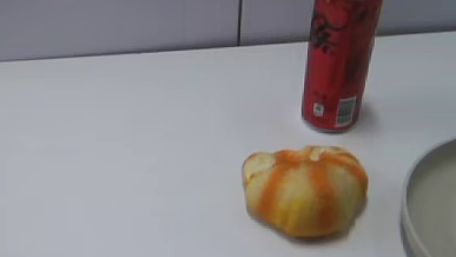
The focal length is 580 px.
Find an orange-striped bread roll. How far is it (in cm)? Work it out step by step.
Location: (308, 191)
Edges: (247, 200), (367, 184)
Span in pixels = √((367 - 247)² + (200 - 184)²) = 121 px
Actual span ≈ 9.6 cm
Depth = focal length × actual span / span in pixels = 580 × 9.6 / 121 = 46.0 cm
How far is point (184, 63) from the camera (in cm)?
67.5
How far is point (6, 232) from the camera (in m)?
0.485
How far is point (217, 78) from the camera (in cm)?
64.6
